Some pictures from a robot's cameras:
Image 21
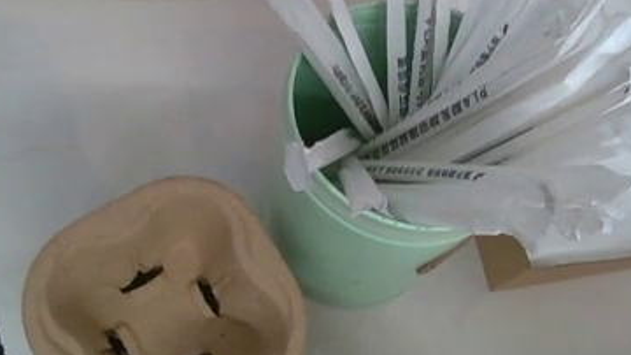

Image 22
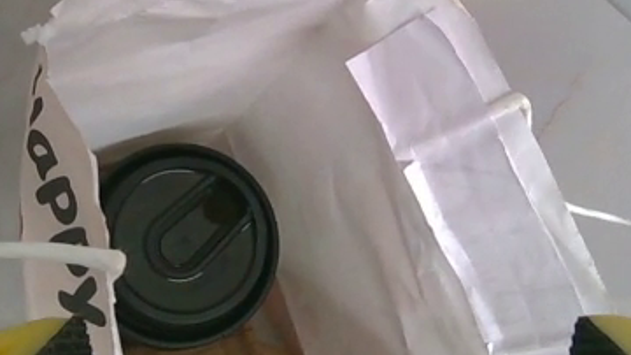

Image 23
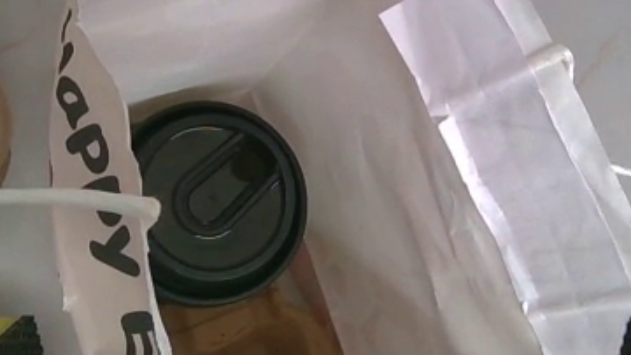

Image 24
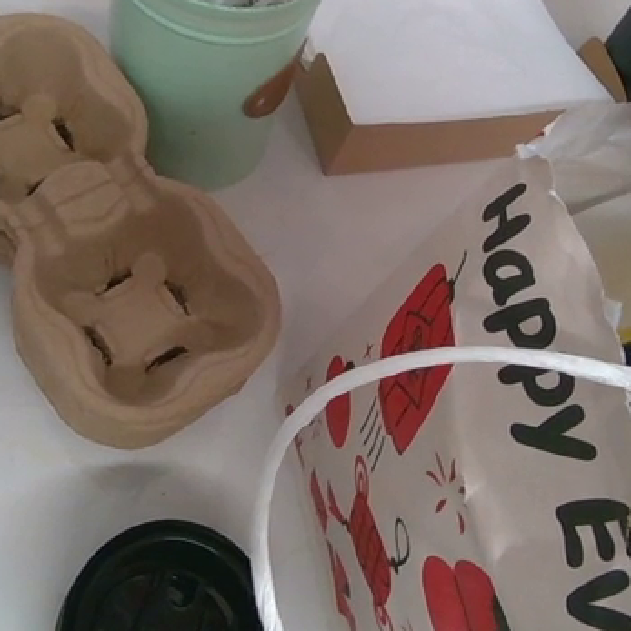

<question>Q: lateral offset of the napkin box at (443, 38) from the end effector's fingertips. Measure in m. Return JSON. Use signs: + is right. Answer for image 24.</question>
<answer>{"right_m": 0.119}</answer>
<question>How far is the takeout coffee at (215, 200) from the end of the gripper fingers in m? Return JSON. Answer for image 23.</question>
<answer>{"value_m": 0.206}</answer>
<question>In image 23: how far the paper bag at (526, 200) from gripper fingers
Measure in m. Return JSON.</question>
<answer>{"value_m": 0.143}</answer>
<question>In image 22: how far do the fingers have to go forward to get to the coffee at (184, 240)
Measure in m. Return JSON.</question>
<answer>{"value_m": 0.171}</answer>
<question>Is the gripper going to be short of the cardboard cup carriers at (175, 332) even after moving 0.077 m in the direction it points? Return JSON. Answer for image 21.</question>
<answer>{"value": true}</answer>
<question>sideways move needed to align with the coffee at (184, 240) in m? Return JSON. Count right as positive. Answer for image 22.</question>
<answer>{"right_m": -0.060}</answer>
